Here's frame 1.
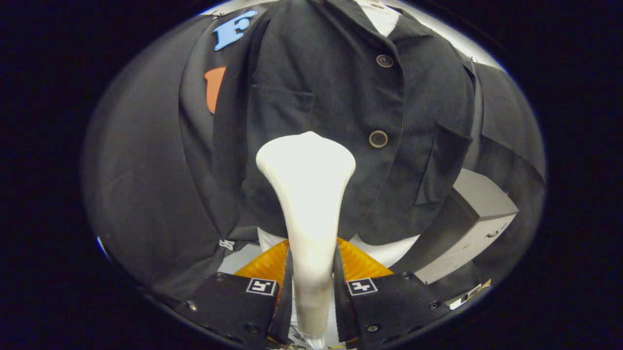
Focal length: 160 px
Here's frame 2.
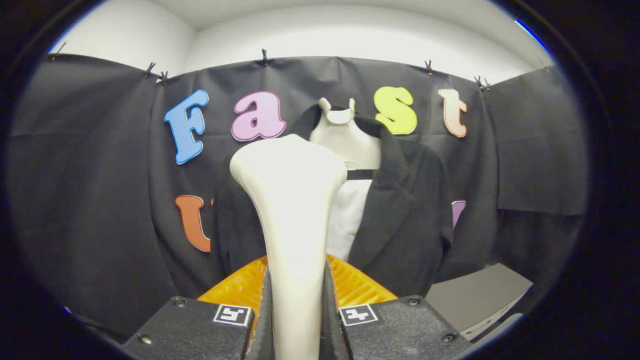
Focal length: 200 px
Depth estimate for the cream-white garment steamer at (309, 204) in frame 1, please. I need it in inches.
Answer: 4.8
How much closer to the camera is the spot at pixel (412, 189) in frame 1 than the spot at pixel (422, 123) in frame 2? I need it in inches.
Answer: 21.7
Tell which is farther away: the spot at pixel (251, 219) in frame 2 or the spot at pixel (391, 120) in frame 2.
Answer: spot at pixel (391, 120) in frame 2
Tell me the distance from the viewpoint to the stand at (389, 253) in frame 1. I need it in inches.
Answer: 9.5
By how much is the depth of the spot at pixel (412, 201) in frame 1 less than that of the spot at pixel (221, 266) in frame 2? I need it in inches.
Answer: 3.6
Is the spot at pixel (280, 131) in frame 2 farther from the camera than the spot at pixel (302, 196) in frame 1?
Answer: yes
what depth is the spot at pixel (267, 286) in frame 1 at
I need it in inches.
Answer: 2.4
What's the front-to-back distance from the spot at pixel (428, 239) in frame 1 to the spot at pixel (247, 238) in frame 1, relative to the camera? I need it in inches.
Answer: 34.7
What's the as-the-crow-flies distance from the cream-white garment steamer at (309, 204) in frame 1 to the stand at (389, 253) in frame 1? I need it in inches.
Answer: 9.4
